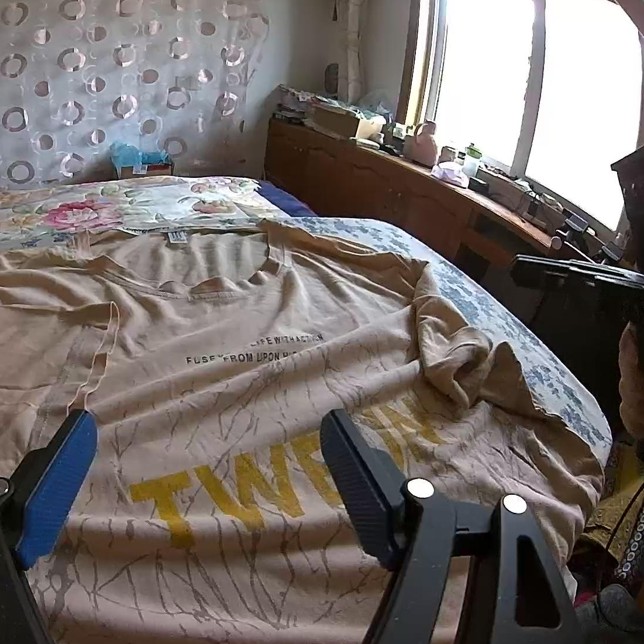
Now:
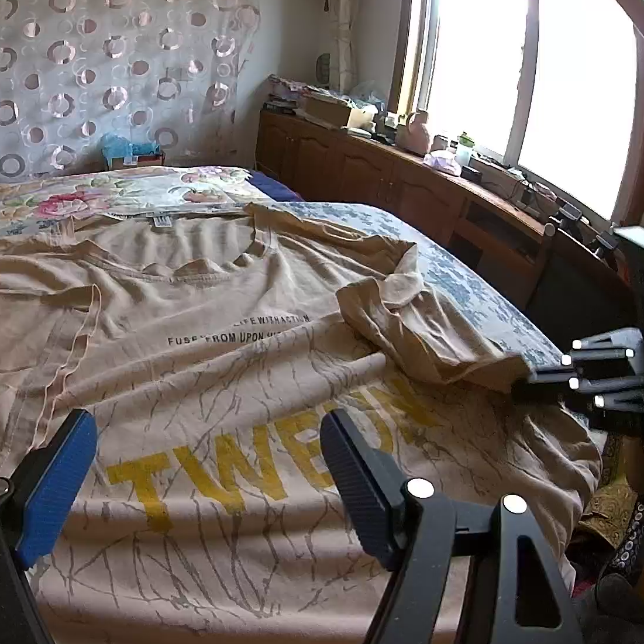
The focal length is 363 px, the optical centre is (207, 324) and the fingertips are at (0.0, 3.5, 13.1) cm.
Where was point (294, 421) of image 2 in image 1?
[310, 440]
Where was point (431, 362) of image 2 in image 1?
[441, 381]
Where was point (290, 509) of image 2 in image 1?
[307, 526]
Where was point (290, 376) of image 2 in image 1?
[306, 396]
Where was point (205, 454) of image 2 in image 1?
[224, 473]
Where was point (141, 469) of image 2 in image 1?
[164, 488]
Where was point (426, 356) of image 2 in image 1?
[437, 376]
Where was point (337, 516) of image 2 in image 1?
[350, 532]
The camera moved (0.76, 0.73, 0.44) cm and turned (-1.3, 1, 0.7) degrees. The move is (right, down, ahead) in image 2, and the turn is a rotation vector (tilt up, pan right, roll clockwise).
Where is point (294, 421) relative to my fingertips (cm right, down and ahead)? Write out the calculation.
Same point in image 1: (310, 440)
Lens distortion: too large to triangulate
Depth by eye ~ 18.1 cm
Right of the camera ~ 4.6 cm
Down from the camera ~ 5.0 cm
Offset = (right, down, depth) - fingertips = (4.6, 5.0, 18.1) - (0.0, 3.5, 13.1) = (4.6, 1.5, 5.0) cm
Between the fingers? no
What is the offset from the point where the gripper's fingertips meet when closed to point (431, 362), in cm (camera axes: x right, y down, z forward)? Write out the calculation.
Same point in image 1: (441, 381)
Lens distortion: too large to triangulate
Depth by eye ~ 20.1 cm
Right of the camera ~ 14.5 cm
Down from the camera ~ 2.4 cm
Offset = (right, down, depth) - fingertips = (14.5, 2.4, 20.1) - (0.0, 3.5, 13.1) = (14.5, -1.1, 7.0) cm
Between the fingers? no
